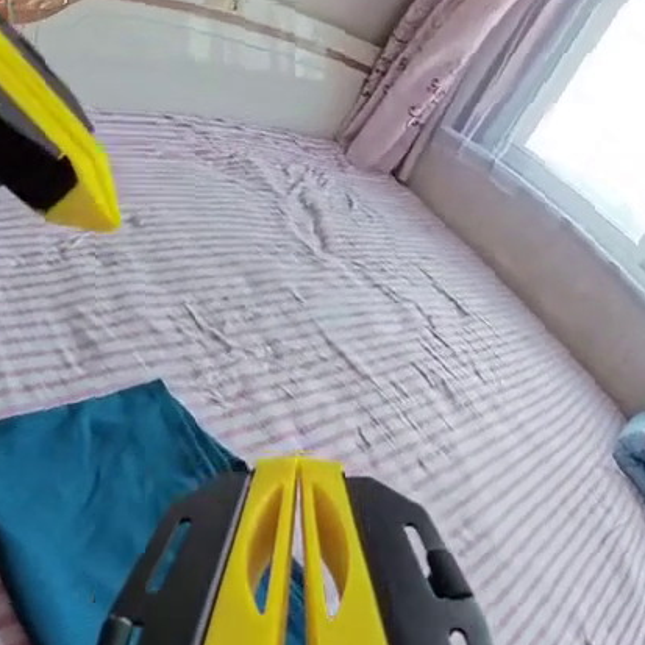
the point at (602, 486) z-depth: 3.9 ft.
measured depth of the point at (642, 611): 2.8 ft.
d(the point at (361, 320), the point at (631, 525)): 3.6 ft.
